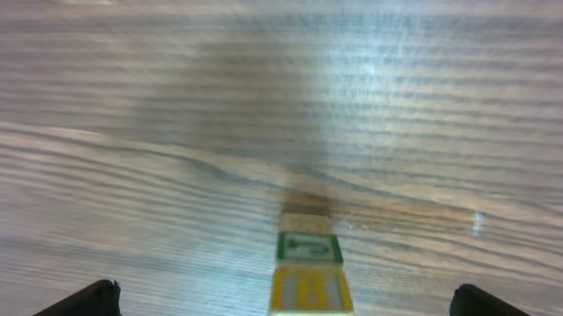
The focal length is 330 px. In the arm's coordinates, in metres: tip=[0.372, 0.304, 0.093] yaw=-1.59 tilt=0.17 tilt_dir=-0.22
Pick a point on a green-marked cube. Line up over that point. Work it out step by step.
Green-marked cube: at (305, 248)
Where the gripper would land: (290, 193)
Offset right in the picture ≈ 0.006 m
Offset up in the picture ≈ -0.012 m
Picture right, in the arm's axes = (cos(yaw), sin(yaw)) = (cos(-1.59), sin(-1.59)) = (-0.019, -1.000)
Picture up, in the arm's axes = (-sin(yaw), cos(yaw)) = (1.000, -0.019)
Move = offset right * picture right + offset up * picture up = 0.006 * (-0.019, -1.000) + (-0.012) * (1.000, -0.019) = (-0.012, -0.006) m
Goal = tip + move = (0.372, 0.304) + (-0.012, -0.006) = (0.360, 0.298) m
Distance to move = sqrt((-0.012)^2 + (-0.006)^2) = 0.013 m
Lined up before moving (within 0.02 m)? 0.013 < 0.02, so yes
